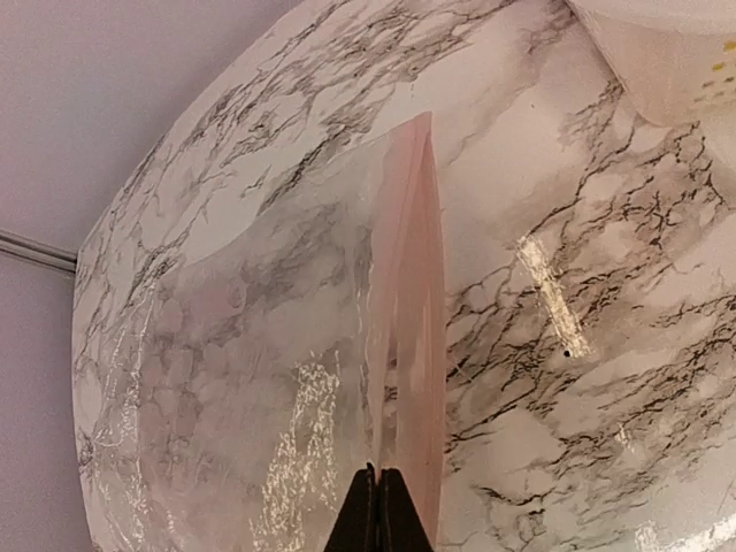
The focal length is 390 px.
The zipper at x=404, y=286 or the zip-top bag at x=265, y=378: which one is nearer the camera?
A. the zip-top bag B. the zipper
B. the zipper
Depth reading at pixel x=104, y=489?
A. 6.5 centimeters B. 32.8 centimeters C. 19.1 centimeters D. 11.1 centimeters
B. 32.8 centimeters
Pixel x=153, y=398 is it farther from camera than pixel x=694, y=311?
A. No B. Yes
B. Yes
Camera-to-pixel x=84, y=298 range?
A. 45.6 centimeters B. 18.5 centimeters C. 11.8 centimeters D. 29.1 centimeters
A. 45.6 centimeters
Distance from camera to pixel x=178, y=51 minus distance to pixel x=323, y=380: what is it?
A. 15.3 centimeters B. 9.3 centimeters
A. 15.3 centimeters
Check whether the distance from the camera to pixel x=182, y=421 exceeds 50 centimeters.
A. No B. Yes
A. No
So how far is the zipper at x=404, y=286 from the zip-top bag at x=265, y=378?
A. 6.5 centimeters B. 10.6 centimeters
B. 10.6 centimeters
